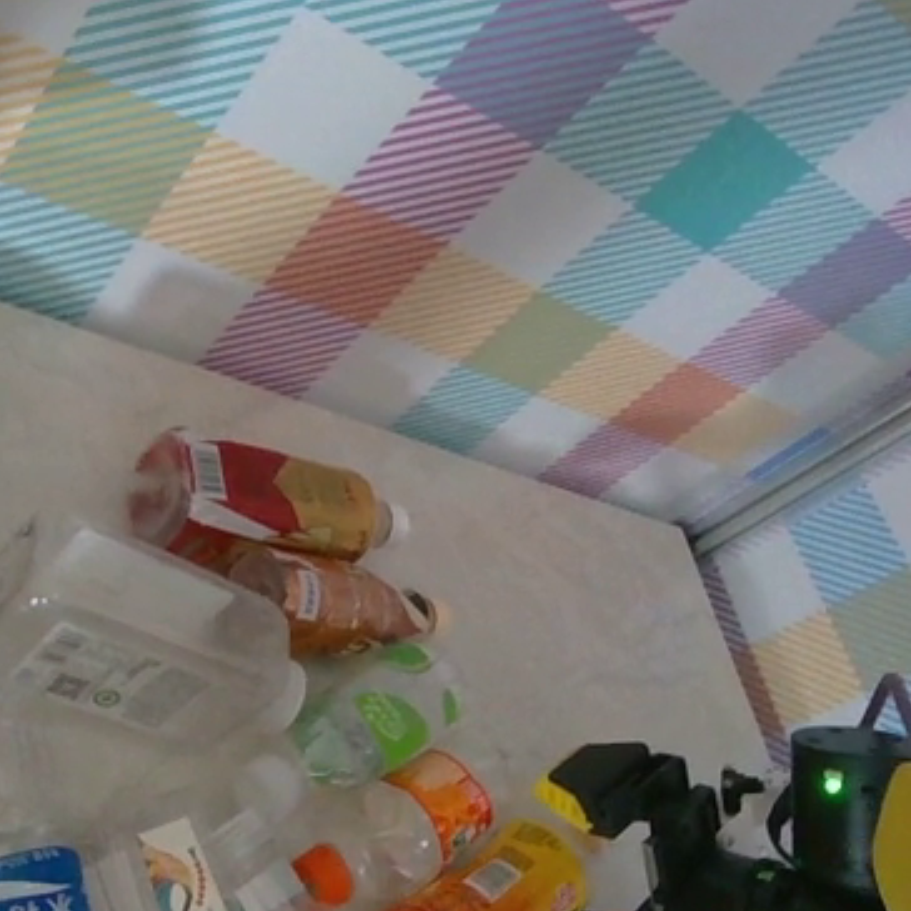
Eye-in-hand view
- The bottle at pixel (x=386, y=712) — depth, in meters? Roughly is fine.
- 0.53 meters.
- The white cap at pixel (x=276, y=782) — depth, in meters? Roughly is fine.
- 0.48 meters.
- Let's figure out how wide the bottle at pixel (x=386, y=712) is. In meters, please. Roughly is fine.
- 0.06 meters.
